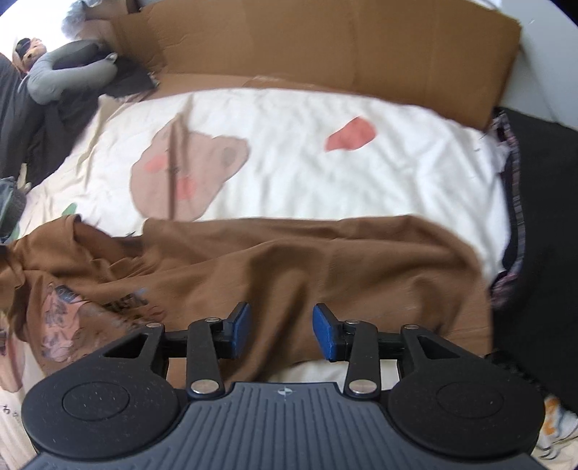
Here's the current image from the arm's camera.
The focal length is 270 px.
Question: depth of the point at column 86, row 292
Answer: 24.7 centimeters, roughly.

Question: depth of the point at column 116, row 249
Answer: 27.2 centimeters, roughly.

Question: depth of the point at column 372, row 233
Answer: 23.7 centimeters, roughly.

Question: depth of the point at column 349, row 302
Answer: 21.1 centimeters, roughly.

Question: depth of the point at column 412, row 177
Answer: 29.6 centimeters, roughly.

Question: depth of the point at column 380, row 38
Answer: 29.1 centimeters, roughly.

